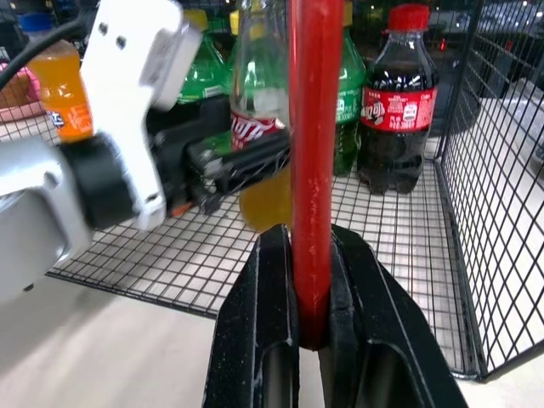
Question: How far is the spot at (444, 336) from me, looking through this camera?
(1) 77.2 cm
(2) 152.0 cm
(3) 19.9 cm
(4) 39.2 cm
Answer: 3

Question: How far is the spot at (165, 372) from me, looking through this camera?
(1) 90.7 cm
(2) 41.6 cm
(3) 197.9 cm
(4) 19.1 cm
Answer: 4

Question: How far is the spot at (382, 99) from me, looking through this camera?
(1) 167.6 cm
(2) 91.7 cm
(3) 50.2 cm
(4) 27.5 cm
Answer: 4

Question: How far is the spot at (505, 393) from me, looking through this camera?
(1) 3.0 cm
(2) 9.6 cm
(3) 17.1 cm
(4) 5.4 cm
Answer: 3

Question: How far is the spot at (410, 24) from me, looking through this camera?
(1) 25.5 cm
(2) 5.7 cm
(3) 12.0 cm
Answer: 1

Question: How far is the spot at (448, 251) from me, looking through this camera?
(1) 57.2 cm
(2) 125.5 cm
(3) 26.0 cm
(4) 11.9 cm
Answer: 3

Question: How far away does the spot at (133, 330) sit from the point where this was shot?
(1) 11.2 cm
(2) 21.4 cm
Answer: 2

